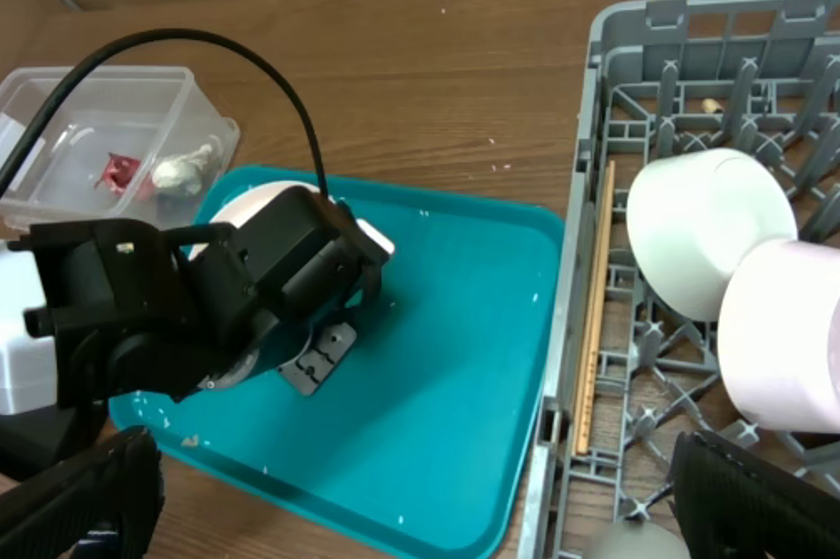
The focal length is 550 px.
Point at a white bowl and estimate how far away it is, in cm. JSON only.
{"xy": [710, 210], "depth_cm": 32.5}
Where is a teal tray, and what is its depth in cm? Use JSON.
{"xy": [385, 456], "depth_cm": 44.2}
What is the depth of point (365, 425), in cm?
45.8
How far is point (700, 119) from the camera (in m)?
0.470
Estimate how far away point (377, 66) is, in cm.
64.2
